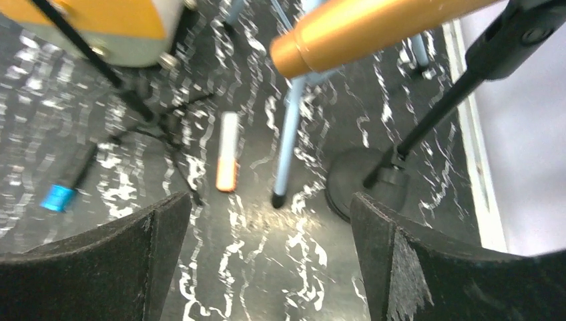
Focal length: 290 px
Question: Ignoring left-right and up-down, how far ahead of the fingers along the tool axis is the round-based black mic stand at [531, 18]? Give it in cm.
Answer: 3.9

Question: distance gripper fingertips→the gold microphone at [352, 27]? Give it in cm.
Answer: 9.0

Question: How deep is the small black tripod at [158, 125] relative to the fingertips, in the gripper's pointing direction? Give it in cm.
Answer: 17.9

